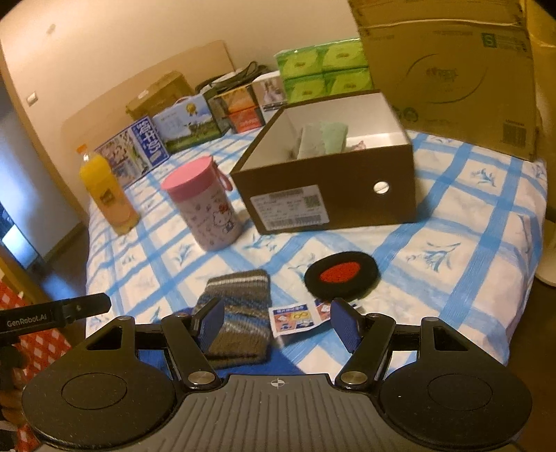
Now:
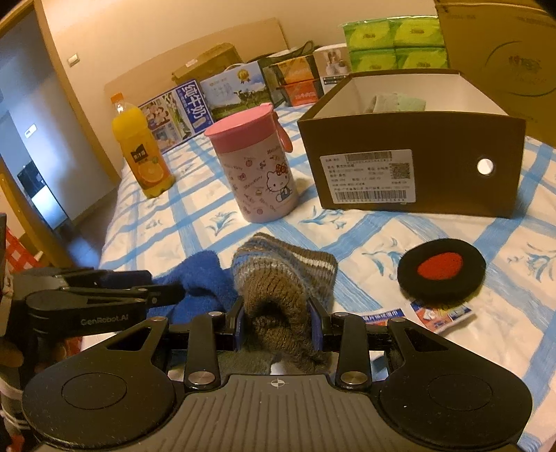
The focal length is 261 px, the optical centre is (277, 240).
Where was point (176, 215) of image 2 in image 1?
[146, 250]
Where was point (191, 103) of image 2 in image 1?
[146, 138]
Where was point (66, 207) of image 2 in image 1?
[36, 245]
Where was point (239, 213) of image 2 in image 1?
[196, 245]
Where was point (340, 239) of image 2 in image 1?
[272, 259]
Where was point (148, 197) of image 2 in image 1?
[118, 235]
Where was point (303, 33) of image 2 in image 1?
[247, 53]
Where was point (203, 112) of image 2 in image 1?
[157, 146]
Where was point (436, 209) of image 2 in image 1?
[348, 225]
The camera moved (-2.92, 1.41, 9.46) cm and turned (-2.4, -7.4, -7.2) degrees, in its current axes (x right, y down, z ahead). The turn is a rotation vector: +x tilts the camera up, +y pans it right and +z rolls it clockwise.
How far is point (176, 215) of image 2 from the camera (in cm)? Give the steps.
In image 1: (146, 250)
Lens distortion: too large to triangulate
Depth ≈ 45.0 cm
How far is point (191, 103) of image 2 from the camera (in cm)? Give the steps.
In image 1: (146, 138)
Lens distortion: too large to triangulate
Depth ≈ 88.2 cm
